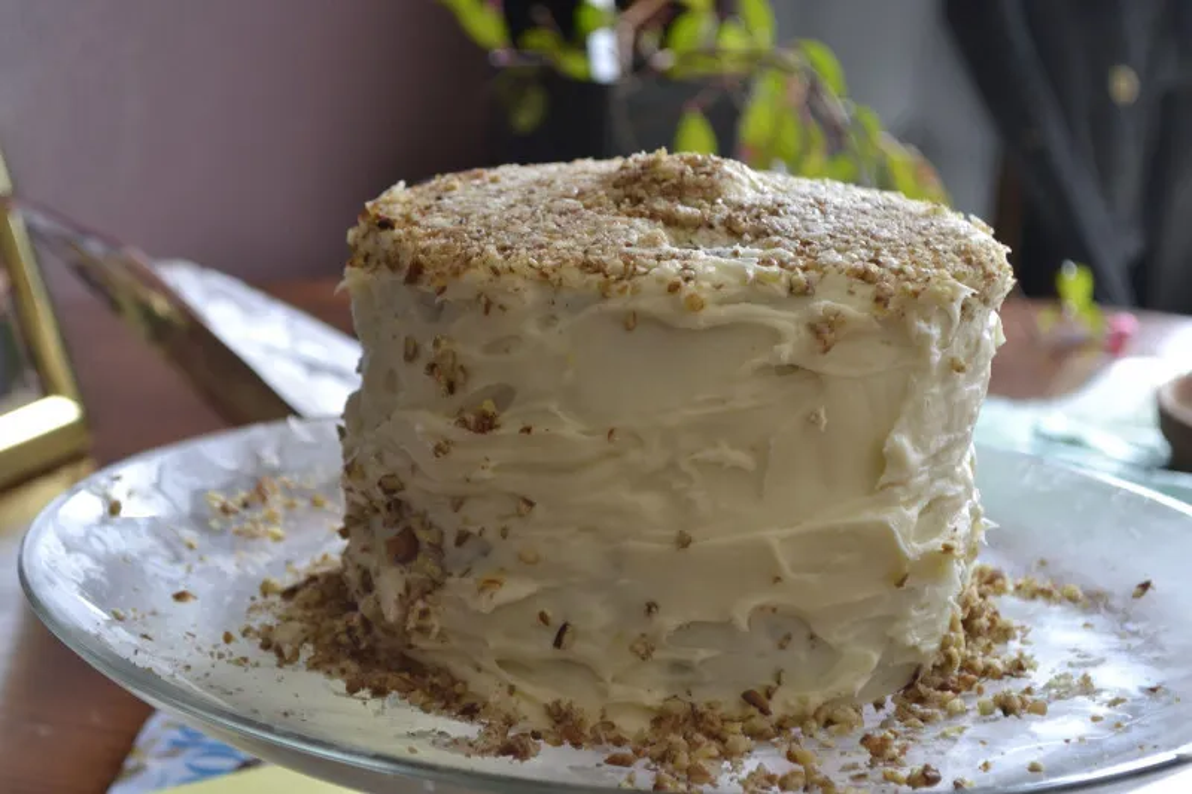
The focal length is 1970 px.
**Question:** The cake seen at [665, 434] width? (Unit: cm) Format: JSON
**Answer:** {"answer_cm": 16.5}

